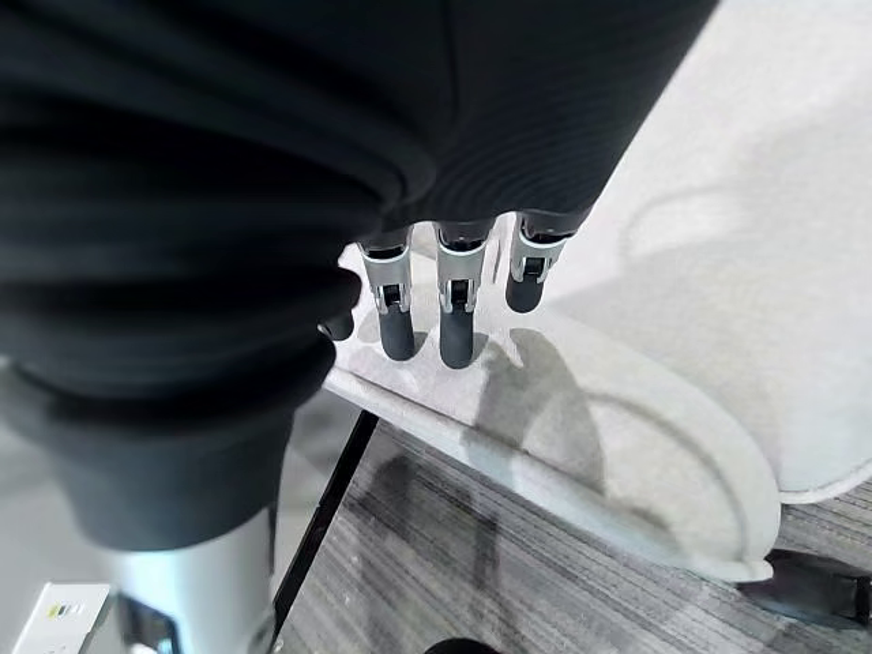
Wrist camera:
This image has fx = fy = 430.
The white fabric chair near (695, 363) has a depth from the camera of 0.233 m.
